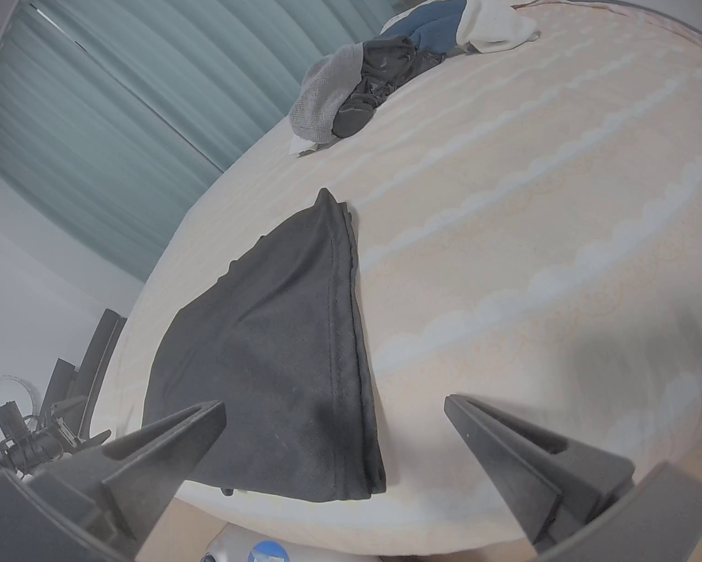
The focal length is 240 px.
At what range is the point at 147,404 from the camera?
0.220 m

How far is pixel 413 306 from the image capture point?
0.435 feet

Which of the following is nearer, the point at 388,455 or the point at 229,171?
the point at 388,455

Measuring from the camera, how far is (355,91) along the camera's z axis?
13.16 inches

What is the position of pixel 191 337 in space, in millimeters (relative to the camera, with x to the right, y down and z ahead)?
(-190, 68, 244)

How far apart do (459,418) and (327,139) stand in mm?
387

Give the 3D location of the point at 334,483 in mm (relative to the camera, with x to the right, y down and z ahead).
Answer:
(-6, 97, 93)

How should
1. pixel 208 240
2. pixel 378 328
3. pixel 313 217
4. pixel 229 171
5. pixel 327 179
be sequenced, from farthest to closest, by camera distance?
pixel 229 171, pixel 208 240, pixel 327 179, pixel 313 217, pixel 378 328

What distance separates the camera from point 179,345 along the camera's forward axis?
0.252 meters

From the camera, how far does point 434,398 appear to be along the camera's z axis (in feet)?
0.327

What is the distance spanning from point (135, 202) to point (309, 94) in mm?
2005

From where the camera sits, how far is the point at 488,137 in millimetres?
171

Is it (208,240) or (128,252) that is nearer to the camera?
(208,240)

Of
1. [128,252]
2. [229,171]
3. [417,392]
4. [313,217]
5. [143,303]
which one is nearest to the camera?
[417,392]

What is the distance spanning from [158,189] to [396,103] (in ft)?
6.259

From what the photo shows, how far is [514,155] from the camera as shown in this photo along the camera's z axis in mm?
147

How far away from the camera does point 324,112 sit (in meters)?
0.316

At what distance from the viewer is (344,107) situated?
1.038ft

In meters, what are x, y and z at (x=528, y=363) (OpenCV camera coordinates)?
(0.076, 0.034, 0.085)

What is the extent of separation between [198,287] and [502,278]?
42.8 centimetres

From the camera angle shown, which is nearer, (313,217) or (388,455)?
(388,455)

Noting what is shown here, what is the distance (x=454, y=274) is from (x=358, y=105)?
33.2 centimetres

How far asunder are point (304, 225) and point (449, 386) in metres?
0.173
